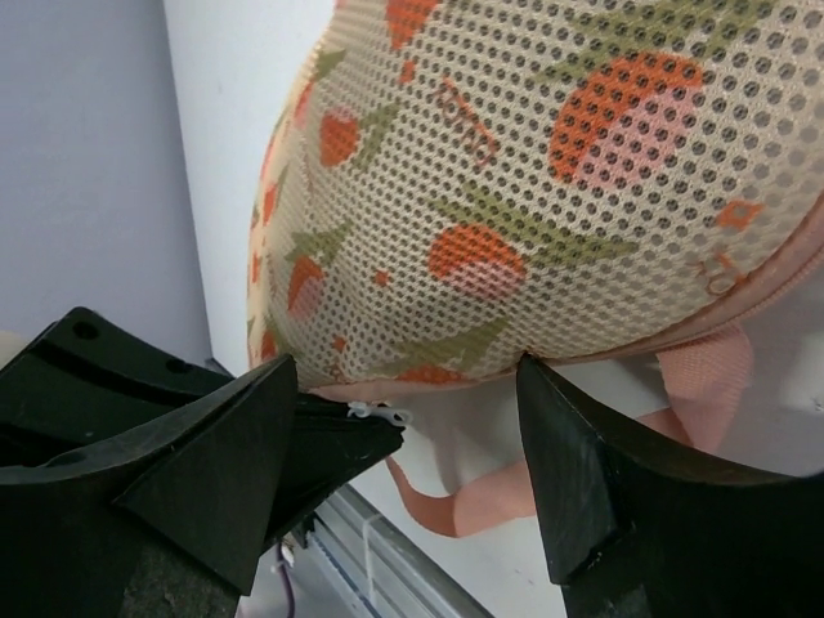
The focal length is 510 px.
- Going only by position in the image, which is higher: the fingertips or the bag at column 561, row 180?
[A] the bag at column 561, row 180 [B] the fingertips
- [A] the bag at column 561, row 180
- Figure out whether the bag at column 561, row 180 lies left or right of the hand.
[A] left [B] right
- [B] right
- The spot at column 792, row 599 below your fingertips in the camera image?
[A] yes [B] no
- [A] yes
